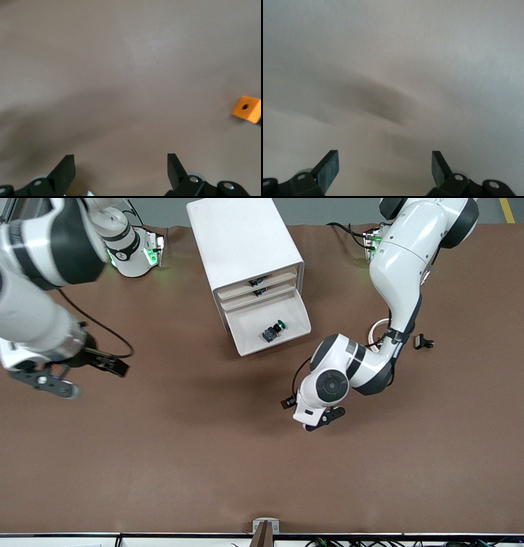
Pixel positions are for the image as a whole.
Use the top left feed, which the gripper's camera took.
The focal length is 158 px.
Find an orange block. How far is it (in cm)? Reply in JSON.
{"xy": [247, 109], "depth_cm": 50.8}
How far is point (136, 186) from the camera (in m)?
0.591
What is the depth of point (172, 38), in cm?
50.4
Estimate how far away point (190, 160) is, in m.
0.587
